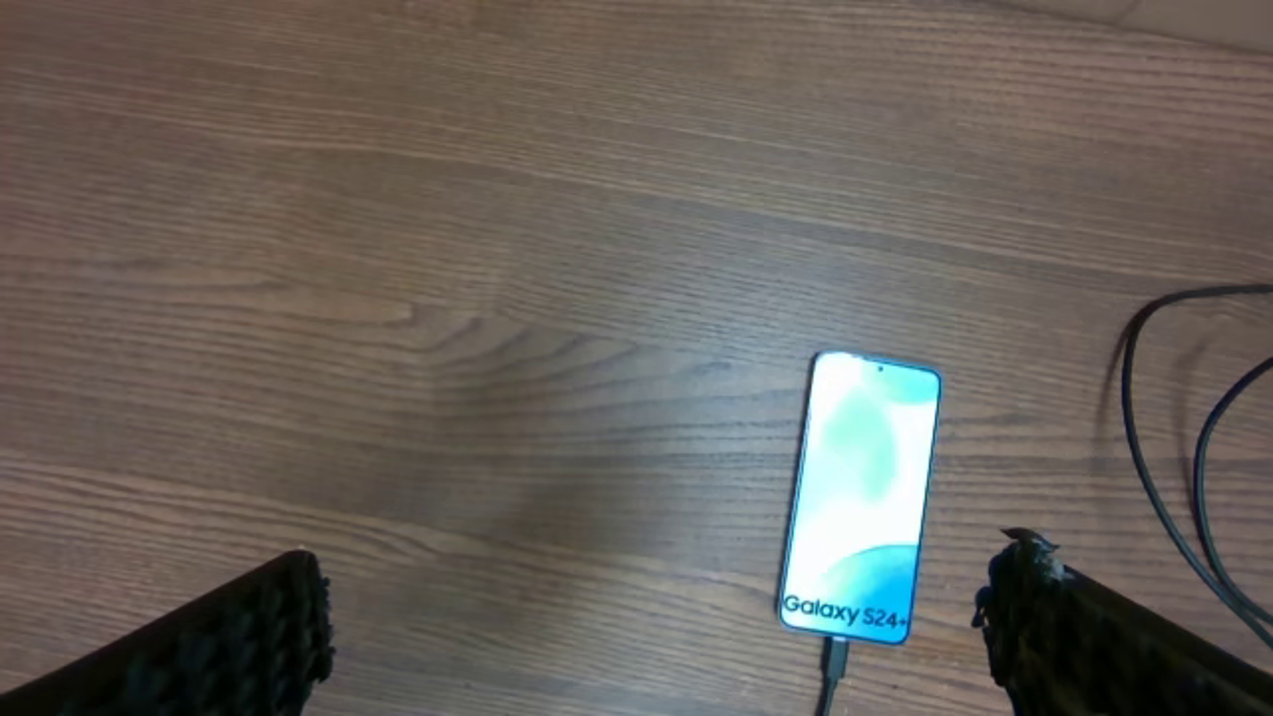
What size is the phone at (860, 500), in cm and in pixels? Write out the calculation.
Real size ~ 15.6 cm
Edges: (841, 635), (880, 361)
Apparent size = sqrt((880 - 841)**2 + (635 - 361)**2) = 277 px
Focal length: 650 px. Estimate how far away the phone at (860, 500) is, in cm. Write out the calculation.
Distance = focal length * real size / apparent size = 650 * 15.6 / 277 = 36.6 cm
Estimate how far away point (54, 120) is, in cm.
37.7
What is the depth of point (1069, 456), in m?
0.381
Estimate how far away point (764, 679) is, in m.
0.364
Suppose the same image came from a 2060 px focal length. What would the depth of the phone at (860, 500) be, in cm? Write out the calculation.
Distance = focal length * real size / apparent size = 2060 * 15.6 / 277 = 116.0 cm
